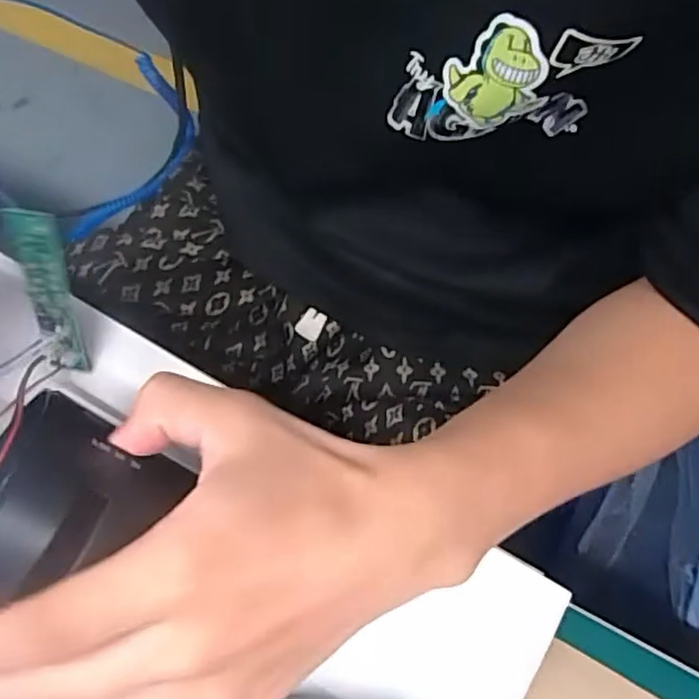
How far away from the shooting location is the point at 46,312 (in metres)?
0.299

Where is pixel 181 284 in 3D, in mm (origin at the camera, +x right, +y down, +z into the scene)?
(-111, -43, 425)

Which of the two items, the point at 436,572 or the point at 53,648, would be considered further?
the point at 436,572

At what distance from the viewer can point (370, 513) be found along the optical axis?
206 mm

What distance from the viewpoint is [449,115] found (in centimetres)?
26.3

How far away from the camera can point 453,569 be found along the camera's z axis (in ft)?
0.723

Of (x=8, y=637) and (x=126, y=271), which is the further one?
(x=126, y=271)

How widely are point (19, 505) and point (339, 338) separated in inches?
10.84

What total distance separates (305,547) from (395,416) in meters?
0.226

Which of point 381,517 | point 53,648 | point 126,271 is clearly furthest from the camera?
point 126,271

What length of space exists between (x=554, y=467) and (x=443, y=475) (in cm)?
4.9

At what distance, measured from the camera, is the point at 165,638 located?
0.579 ft

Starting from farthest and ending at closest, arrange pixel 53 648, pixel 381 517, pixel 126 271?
pixel 126 271, pixel 381 517, pixel 53 648

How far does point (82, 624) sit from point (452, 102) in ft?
0.732

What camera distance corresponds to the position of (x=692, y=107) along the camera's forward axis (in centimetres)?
23.1

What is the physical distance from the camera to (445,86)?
253 millimetres

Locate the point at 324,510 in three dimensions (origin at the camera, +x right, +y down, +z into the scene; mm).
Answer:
(-8, 50, 201)

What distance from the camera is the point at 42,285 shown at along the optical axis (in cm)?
29.2

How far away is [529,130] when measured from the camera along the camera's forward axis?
0.293 meters

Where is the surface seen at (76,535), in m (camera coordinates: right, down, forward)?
(-0.081, 0.055, 0.192)

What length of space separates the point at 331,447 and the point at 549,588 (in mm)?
116

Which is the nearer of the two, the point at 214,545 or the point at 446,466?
the point at 214,545

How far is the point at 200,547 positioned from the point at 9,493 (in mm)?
57
